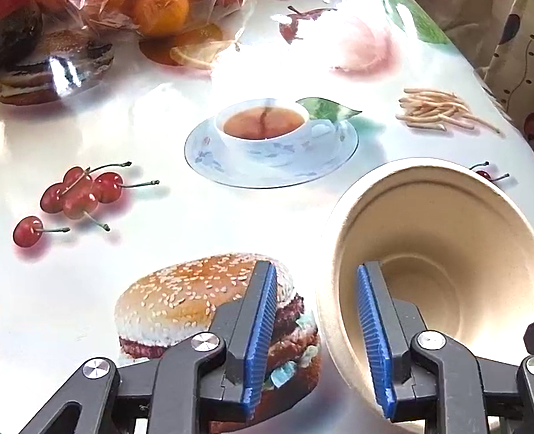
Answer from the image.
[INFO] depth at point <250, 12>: 27.4 cm
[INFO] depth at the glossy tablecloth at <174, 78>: 22.6 cm
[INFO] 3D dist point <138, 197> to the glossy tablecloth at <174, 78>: 9.1 cm
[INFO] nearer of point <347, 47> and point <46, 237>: Point <46, 237>
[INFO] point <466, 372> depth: 6.5 cm
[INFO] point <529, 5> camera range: 28.9 cm
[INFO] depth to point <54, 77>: 20.9 cm
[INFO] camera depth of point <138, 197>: 18.6 cm
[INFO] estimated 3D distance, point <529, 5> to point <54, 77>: 48.7 cm
